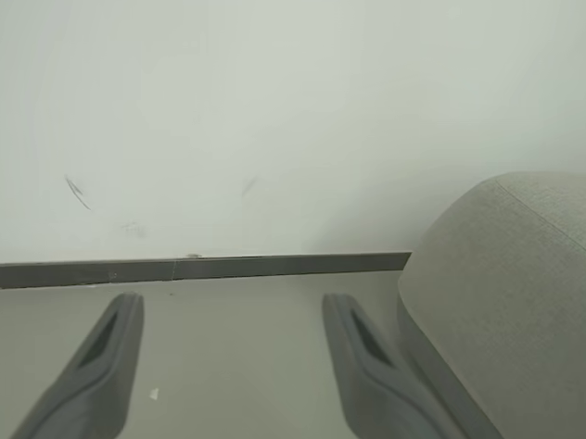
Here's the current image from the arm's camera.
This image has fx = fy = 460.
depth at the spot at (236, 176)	28 inches
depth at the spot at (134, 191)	26 inches
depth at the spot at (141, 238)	28 inches
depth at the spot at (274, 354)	28 inches
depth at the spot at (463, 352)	24 inches
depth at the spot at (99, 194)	25 inches
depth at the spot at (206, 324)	28 inches
